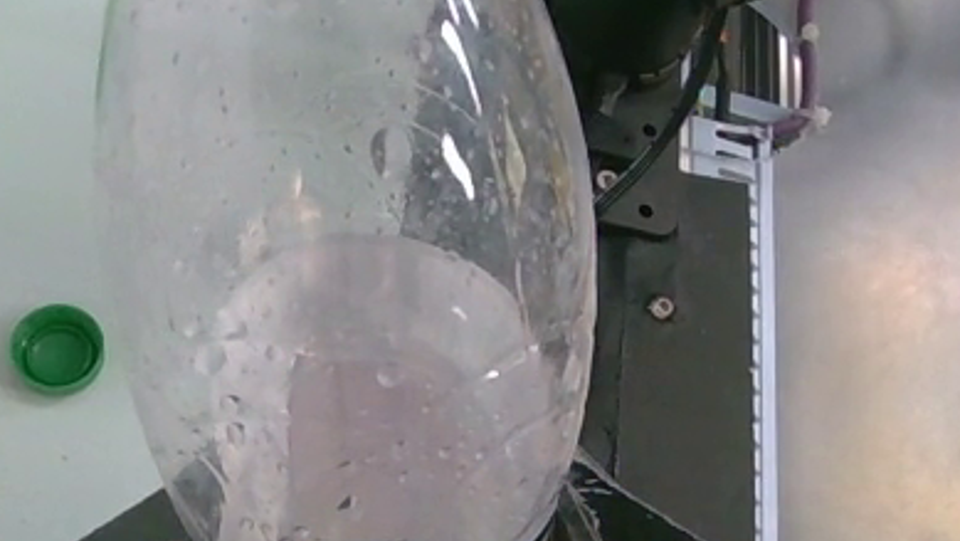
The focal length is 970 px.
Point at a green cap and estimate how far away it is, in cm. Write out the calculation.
Pixel: (57, 344)
Edges: (11, 349), (102, 349)
Size in pixels = 102 - 11 = 91 px
Real size ≈ 3.0 cm
Depth = focal length · real size / size in pixels = 970 · 3.0 / 91 = 32.0 cm
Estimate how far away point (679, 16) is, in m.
0.381
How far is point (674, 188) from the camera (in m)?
0.412
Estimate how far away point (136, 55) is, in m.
0.087
